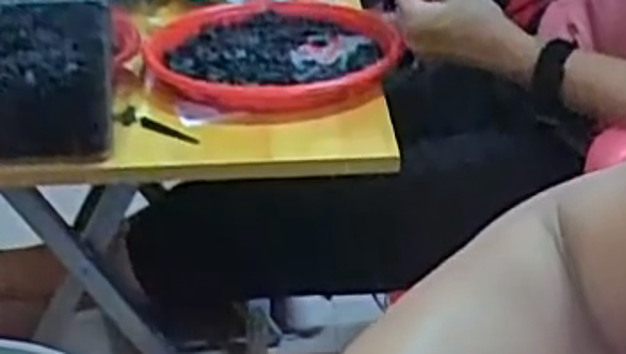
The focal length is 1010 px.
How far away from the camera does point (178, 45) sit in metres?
0.985

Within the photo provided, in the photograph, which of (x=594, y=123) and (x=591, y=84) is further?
(x=594, y=123)

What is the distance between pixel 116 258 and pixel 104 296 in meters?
0.041

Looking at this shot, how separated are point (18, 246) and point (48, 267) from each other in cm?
4.4

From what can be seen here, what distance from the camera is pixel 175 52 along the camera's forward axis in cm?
95.7

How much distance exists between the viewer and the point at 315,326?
1384mm

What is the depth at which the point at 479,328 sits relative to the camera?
322 millimetres

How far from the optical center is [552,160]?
0.905m

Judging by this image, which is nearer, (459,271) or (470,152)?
(459,271)

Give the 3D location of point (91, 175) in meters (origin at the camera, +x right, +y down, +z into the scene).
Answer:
(-0.175, -0.001, 0.801)

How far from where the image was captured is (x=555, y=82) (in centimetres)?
85.3

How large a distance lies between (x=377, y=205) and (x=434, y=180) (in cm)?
5.7

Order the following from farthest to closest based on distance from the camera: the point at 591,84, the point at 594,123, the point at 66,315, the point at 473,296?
1. the point at 66,315
2. the point at 594,123
3. the point at 591,84
4. the point at 473,296

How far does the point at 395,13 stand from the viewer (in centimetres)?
90.6

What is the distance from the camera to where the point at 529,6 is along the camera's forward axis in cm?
104.3

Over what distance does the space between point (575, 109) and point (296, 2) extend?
35.5 cm

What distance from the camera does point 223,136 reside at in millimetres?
842

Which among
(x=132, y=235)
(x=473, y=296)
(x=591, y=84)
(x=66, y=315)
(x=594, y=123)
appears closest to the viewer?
(x=473, y=296)

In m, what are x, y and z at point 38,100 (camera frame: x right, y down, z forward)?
(-0.208, -0.058, 0.766)

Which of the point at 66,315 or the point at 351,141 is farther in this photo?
the point at 66,315

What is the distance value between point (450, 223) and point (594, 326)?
25.19 inches

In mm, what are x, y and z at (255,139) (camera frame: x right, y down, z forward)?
(-49, -32, 855)

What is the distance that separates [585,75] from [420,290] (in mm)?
474
